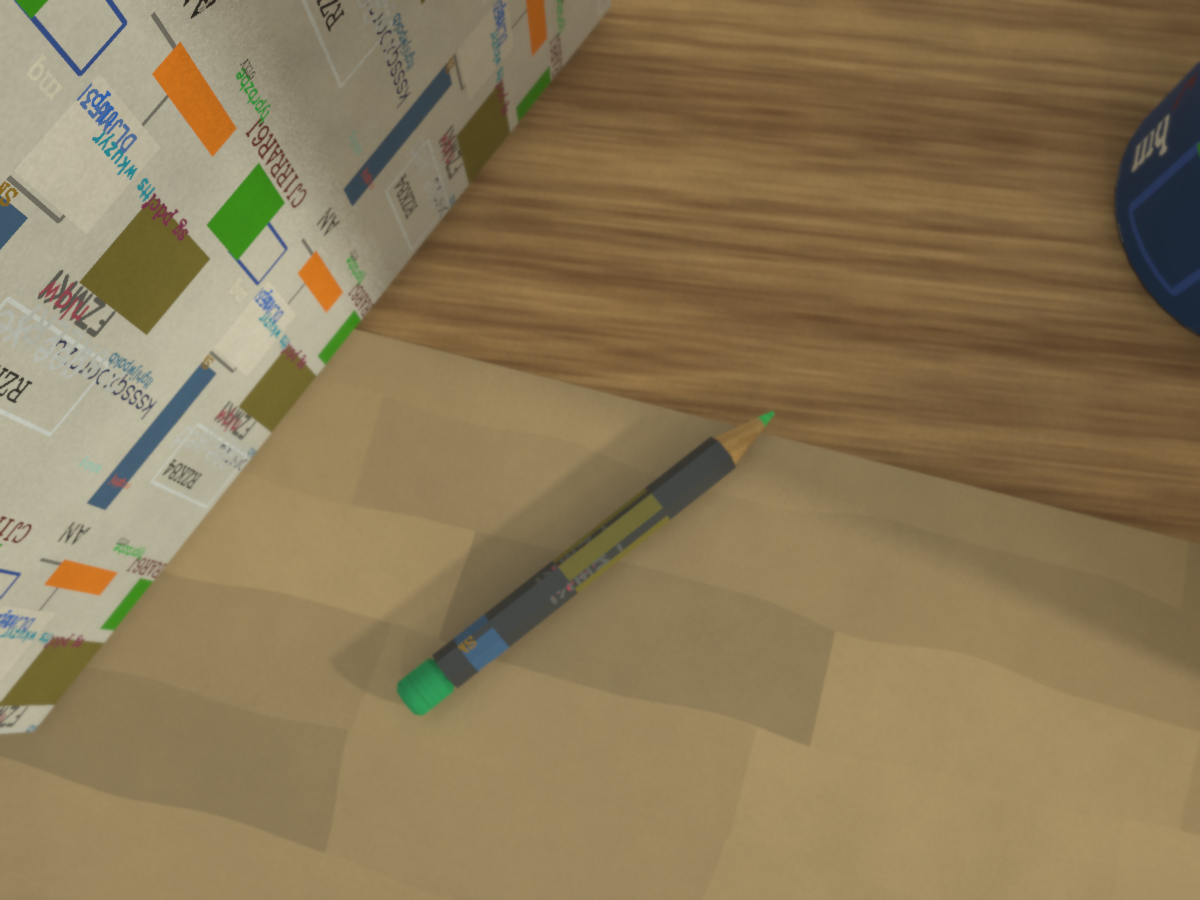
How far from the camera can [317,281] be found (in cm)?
21.6

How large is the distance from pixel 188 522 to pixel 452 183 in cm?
8.8

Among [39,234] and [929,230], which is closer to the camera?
[39,234]

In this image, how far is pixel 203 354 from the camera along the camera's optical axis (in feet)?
0.639

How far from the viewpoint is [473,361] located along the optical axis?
245 mm

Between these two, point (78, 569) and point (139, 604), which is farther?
point (139, 604)

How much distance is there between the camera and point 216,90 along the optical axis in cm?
15.3

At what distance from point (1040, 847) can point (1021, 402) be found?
90 mm

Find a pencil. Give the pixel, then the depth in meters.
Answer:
(575, 568), 0.229 meters

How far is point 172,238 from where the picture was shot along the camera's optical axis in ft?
0.542

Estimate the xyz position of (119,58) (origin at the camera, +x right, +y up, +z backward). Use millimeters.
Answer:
(-55, 45, -133)

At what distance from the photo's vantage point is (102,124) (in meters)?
0.138

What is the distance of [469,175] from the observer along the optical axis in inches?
9.82

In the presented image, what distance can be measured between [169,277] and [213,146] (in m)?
0.022

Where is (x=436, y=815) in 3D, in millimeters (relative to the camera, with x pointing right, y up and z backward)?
(-32, -71, -227)

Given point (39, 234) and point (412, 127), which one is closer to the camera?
point (39, 234)

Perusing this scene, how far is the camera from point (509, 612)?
0.227 metres

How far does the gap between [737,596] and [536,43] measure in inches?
4.72
